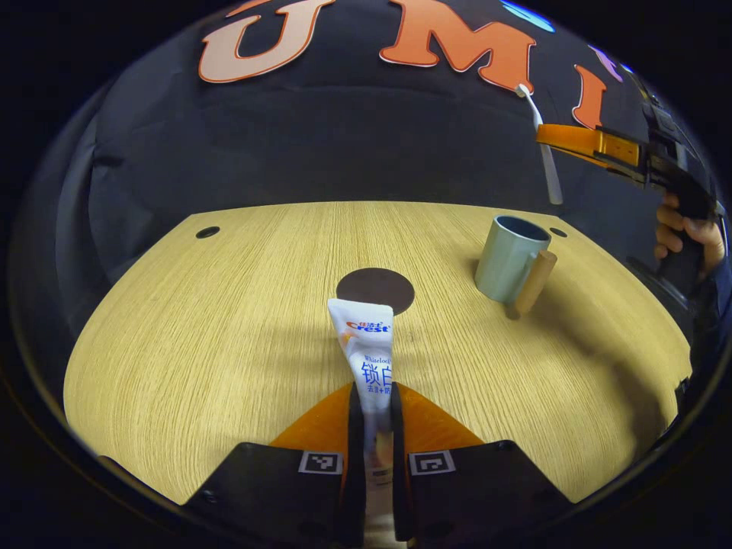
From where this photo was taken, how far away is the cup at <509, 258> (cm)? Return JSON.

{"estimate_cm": 25.2}

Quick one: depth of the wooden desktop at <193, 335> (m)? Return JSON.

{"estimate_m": 0.227}

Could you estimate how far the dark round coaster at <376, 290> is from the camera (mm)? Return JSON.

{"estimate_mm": 312}

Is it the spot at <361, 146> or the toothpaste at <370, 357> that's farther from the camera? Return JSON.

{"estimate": "spot at <361, 146>"}

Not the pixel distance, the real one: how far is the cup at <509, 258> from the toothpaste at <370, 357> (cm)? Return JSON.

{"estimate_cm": 21.5}

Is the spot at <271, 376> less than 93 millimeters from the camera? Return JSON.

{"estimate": false}

